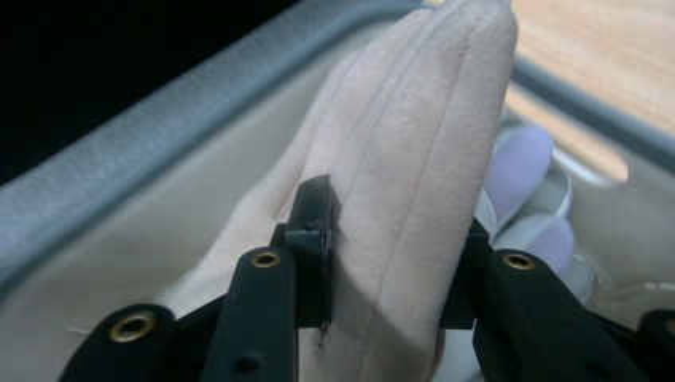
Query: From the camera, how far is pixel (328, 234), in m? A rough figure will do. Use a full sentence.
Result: Along the camera's viewing axis, pixel (328, 234) is 0.09 meters out.
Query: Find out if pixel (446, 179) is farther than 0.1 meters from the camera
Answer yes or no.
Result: No
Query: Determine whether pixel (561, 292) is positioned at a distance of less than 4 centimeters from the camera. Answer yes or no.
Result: No
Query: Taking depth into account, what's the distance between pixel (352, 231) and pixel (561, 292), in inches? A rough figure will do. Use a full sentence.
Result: Taking depth into account, pixel (352, 231) and pixel (561, 292) are 2 inches apart.
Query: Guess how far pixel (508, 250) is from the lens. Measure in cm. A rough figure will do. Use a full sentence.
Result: Pixel (508, 250) lies at roughly 8 centimeters from the camera.
